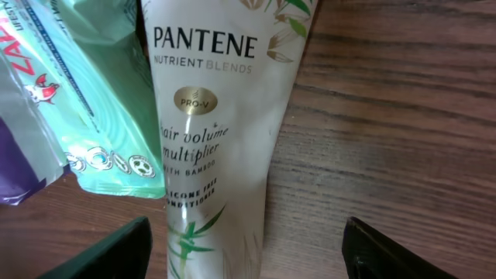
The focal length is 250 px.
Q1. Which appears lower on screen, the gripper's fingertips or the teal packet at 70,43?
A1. the gripper's fingertips

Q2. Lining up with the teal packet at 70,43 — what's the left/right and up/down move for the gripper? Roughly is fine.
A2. left 62 mm, up 65 mm

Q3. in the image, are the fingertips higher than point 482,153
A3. no

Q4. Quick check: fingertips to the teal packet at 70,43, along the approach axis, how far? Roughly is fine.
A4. 21 mm

